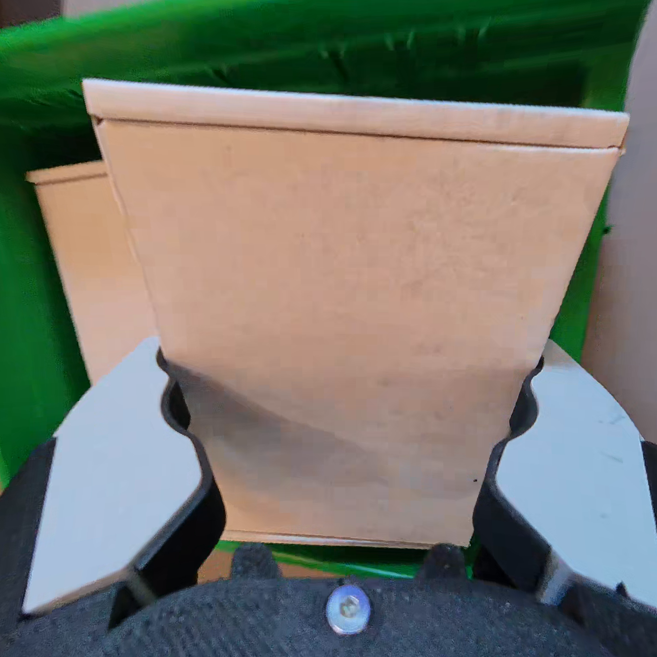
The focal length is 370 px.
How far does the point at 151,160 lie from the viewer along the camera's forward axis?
0.085 meters

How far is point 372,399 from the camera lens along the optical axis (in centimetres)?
11.2

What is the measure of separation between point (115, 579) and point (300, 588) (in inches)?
1.15

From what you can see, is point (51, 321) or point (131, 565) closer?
point (131, 565)

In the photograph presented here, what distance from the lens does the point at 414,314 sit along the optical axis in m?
0.097

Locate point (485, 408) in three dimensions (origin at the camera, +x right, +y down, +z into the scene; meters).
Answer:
(0.048, 0.025, 0.109)

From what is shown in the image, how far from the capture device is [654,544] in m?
0.056

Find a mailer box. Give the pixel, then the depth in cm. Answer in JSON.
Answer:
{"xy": [348, 274], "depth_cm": 9.4}

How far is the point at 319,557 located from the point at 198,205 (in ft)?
0.606

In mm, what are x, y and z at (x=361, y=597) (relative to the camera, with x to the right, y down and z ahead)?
(5, 37, 49)

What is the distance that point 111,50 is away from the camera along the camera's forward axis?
0.482 feet

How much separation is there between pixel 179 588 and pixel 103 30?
0.167 metres

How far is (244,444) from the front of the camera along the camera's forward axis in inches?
4.92

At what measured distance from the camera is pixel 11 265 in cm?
21.4

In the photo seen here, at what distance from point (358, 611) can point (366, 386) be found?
65 mm

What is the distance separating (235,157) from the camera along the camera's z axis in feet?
0.273
